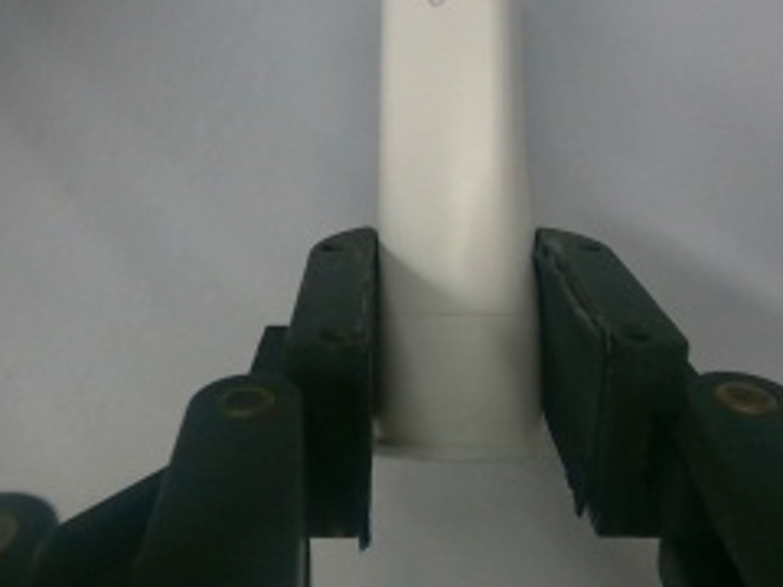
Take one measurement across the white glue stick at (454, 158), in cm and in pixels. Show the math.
Actual size ≈ 1.8 cm
Opposite edges: (380, 158), (523, 158)
Apparent size = 523 - 380 = 143 px
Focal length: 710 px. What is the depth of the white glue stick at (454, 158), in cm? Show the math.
Depth = focal length × actual size / apparent size = 710 × 1.8 / 143 = 8.9 cm
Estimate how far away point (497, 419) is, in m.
0.08
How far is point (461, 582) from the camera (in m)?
0.12
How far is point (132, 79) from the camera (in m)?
0.16
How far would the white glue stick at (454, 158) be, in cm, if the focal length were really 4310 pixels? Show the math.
Depth = focal length × actual size / apparent size = 4310 × 1.8 / 143 = 54.3 cm
